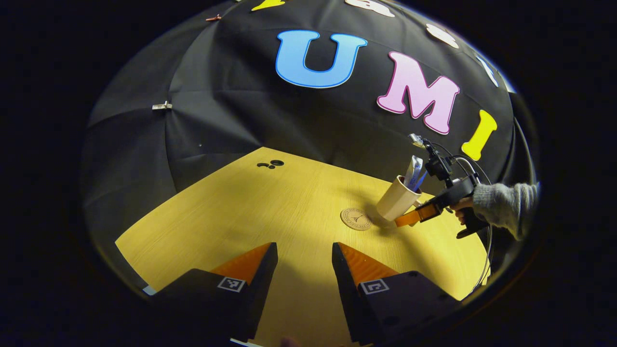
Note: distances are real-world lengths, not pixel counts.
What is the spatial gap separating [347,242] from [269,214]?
0.605ft

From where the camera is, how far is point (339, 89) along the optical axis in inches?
18.21

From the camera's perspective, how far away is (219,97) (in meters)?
0.483

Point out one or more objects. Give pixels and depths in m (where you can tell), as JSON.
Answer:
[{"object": "white toothpaste tube", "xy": [412, 170], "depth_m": 0.296}, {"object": "round wooden coaster", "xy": [356, 218], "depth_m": 0.374}, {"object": "grey sleeve", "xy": [504, 206]}, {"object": "cream cup", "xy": [396, 200], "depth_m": 0.312}, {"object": "yellow desktop", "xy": [270, 212], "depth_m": 0.331}, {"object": "black cloth wall", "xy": [241, 111], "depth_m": 0.554}]

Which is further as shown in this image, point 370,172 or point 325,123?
point 370,172

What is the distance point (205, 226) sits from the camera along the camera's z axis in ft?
0.778

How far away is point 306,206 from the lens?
384 millimetres

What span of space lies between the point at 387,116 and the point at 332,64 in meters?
0.295

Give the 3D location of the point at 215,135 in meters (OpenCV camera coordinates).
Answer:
(-0.407, -0.208, 0.564)

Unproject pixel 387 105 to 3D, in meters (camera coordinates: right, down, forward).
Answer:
(0.288, -0.295, 0.450)

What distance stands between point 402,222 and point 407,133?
1.334 feet

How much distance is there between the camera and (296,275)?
0.200 metres

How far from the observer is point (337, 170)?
0.647m

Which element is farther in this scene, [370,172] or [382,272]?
[370,172]

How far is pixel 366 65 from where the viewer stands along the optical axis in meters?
0.380

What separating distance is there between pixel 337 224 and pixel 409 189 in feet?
0.653

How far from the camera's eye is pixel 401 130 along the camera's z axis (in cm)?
49.6

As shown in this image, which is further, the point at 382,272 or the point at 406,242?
the point at 406,242
